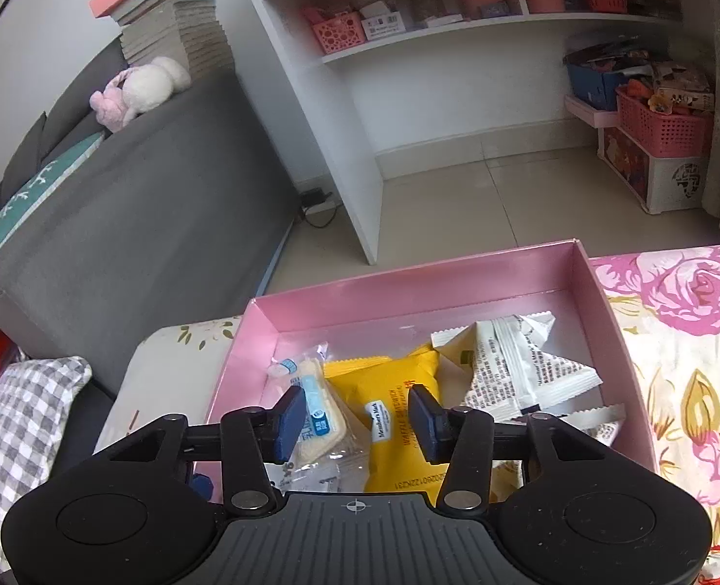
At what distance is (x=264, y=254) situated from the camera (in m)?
0.866

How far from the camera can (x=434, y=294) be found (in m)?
0.259

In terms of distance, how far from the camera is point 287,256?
96.0cm

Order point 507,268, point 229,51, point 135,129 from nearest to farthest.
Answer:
point 507,268
point 135,129
point 229,51

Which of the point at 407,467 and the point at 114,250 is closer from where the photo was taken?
the point at 407,467

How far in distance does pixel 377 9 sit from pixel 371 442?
0.866 metres

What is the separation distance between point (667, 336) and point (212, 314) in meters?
0.689

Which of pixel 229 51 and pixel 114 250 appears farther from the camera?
pixel 229 51

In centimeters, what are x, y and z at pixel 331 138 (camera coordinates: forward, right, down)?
(67.7, -5.6, -30.5)

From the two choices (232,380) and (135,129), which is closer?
(232,380)

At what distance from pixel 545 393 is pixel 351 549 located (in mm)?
148

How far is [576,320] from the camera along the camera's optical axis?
0.215m

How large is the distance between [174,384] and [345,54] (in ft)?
2.463

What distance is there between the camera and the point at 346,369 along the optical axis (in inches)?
8.72

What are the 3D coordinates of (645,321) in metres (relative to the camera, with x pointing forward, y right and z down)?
(0.196, 0.200, 0.018)

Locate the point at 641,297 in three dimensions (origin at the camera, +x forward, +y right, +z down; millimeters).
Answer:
(210, 208, 1)

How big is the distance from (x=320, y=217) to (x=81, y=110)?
77.9 centimetres

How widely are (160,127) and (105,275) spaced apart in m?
0.303

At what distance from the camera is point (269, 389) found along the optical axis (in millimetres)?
273

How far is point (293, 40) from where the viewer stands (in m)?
0.554

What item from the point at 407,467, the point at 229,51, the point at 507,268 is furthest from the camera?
the point at 229,51

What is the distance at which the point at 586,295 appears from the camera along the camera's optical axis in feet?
0.651

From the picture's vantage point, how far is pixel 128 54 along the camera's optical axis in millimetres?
590
